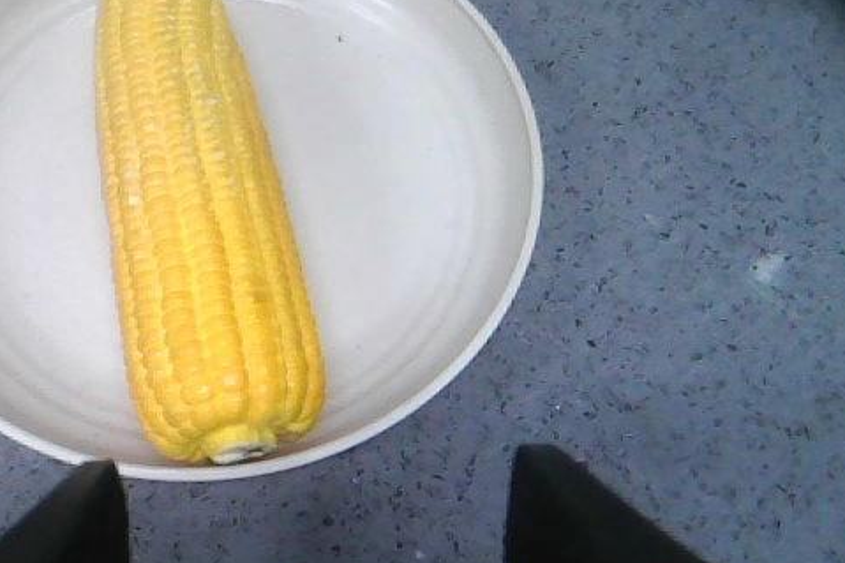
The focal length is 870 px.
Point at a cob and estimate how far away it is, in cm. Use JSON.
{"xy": [223, 355], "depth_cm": 20.0}
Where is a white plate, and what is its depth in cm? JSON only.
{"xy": [399, 115], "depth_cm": 28.4}
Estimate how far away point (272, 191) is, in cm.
23.3
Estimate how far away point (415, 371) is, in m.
0.24
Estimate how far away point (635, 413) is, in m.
0.25
